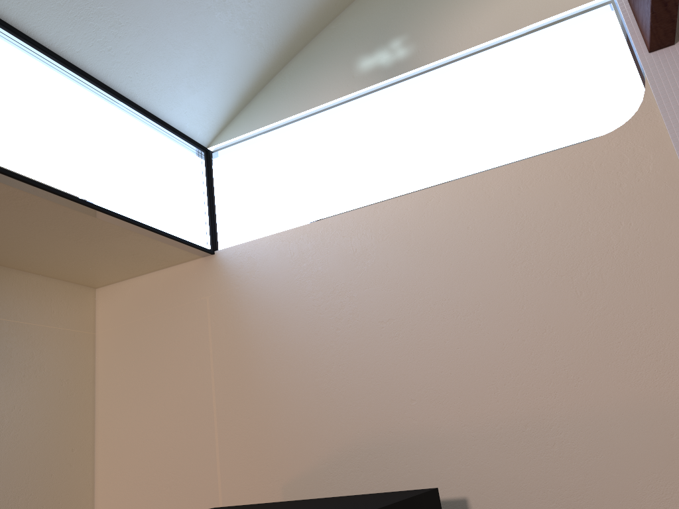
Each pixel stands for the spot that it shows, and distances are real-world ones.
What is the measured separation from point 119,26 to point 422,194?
56.5 inches

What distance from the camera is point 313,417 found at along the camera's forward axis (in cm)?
247

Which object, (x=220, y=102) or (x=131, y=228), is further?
(x=220, y=102)

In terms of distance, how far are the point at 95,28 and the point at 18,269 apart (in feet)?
3.92

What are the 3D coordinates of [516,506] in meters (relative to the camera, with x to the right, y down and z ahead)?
(0.62, 0.80, 2.05)

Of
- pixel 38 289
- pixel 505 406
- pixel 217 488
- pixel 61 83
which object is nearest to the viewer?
pixel 505 406

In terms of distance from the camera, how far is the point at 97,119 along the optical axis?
8.23ft

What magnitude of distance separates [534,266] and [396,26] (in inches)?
55.4

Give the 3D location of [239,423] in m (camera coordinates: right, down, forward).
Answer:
(-0.45, 0.65, 2.62)

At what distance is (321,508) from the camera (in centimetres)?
163

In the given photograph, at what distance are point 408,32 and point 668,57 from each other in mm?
1128

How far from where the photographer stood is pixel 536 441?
2.07 m

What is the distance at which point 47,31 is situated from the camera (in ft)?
7.45

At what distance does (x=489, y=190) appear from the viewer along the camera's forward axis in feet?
7.77

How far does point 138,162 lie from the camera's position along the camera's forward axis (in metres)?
2.67

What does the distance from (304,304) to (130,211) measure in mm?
849

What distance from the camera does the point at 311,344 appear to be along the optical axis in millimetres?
2547

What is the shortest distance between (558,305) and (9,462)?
93.1 inches

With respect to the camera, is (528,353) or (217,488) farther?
(217,488)

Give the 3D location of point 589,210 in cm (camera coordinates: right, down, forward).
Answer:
(92, -25, 218)

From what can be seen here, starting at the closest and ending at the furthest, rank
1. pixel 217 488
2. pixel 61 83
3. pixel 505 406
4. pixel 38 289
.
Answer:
pixel 505 406 → pixel 61 83 → pixel 217 488 → pixel 38 289

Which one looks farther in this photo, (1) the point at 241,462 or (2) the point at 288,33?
(2) the point at 288,33

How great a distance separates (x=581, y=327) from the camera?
2.08m
